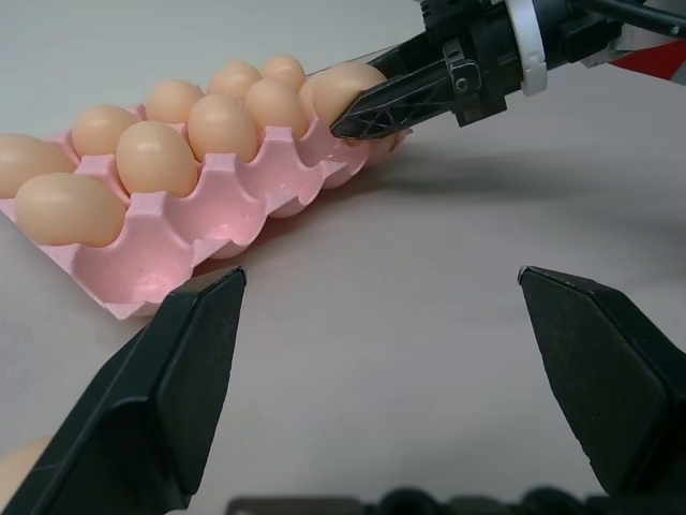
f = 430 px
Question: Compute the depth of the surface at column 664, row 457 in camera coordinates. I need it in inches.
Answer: About 2.4 inches.

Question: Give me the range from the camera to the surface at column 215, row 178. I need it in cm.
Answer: About 22.7 centimetres.

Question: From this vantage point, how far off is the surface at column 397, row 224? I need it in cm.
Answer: About 25.2 centimetres.

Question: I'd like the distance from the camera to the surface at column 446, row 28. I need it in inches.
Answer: About 8.2 inches.

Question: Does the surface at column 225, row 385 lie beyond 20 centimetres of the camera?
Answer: No.

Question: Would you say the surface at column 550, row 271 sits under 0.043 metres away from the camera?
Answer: No.

